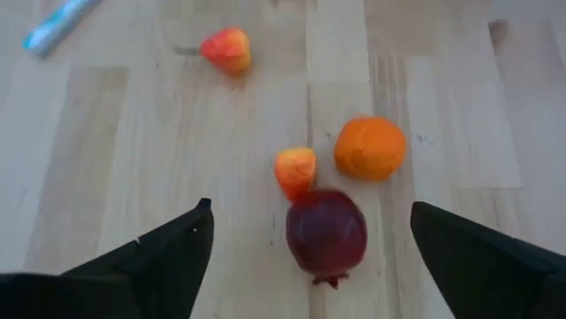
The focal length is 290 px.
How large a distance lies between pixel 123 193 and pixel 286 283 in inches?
4.96

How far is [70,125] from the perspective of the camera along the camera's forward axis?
0.21 meters

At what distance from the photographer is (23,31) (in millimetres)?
239

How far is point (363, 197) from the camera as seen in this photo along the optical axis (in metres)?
0.19

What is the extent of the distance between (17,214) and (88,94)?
0.10 metres

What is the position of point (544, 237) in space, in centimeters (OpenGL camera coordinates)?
(15.9, -4.6, -17.4)

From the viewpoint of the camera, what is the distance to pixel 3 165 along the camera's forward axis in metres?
0.21

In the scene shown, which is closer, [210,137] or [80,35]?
[210,137]

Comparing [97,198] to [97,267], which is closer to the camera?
[97,267]

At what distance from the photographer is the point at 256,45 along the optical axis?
0.733ft

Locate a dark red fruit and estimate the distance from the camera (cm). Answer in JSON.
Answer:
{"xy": [326, 235], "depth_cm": 14.1}

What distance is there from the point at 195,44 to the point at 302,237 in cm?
17.5

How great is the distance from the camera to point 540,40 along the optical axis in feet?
0.70

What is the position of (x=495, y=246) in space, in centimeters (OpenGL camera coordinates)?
(5.1, -2.1, -6.9)

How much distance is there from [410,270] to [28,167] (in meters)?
0.27

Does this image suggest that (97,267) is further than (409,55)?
No

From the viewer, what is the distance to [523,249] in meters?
0.07

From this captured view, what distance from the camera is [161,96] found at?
215 millimetres
